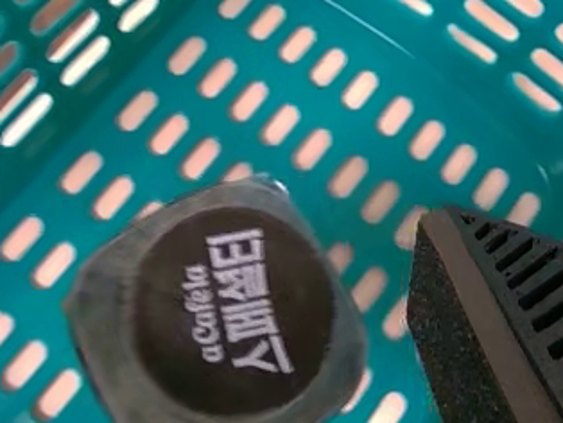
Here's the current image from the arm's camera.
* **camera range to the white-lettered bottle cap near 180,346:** 125 mm
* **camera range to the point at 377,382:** 297 mm
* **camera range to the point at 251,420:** 124 mm
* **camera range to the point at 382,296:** 305 mm
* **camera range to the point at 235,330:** 127 mm
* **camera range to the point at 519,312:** 94 mm
